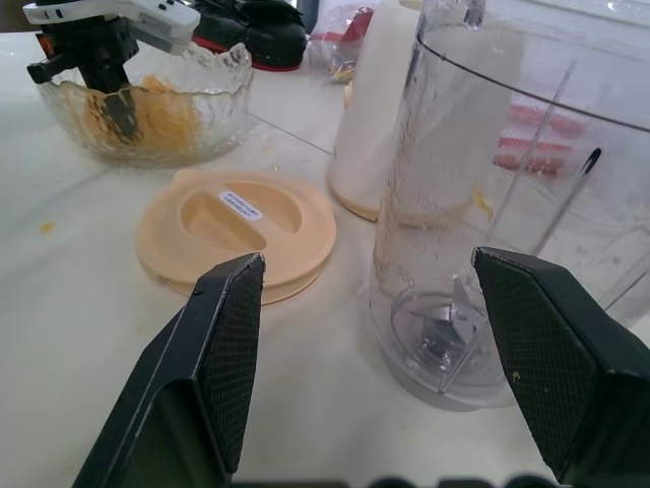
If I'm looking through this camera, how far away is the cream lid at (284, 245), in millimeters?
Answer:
about 263 mm
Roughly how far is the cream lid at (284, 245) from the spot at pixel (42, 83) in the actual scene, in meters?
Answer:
about 0.214 m
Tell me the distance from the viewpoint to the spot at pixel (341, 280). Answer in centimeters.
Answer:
about 27.1 cm
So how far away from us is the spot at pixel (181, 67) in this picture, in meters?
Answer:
about 0.425 m
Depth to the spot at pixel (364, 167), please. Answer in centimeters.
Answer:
about 31.0 cm
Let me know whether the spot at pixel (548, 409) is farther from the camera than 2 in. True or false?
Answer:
true
